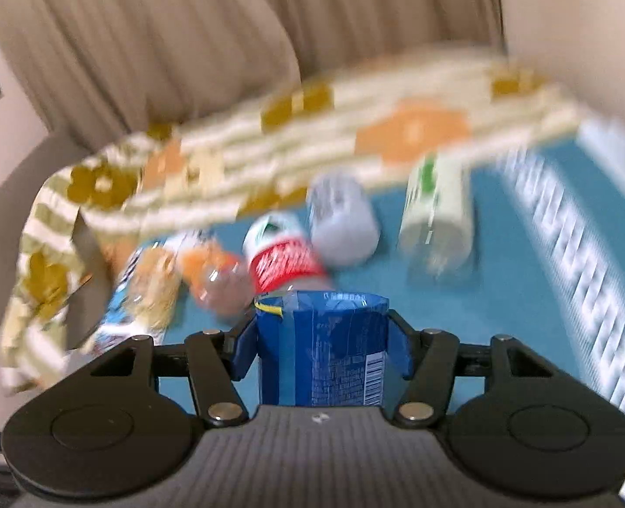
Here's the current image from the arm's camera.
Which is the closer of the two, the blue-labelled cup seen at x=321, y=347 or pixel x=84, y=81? the blue-labelled cup seen at x=321, y=347
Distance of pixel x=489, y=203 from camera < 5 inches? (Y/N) N
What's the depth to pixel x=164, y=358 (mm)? 88 millimetres
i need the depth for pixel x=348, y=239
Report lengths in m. 0.279 metres
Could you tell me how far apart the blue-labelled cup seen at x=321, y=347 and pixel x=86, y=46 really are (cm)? 156.9 centimetres
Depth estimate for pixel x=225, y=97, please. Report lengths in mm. 1195 millimetres
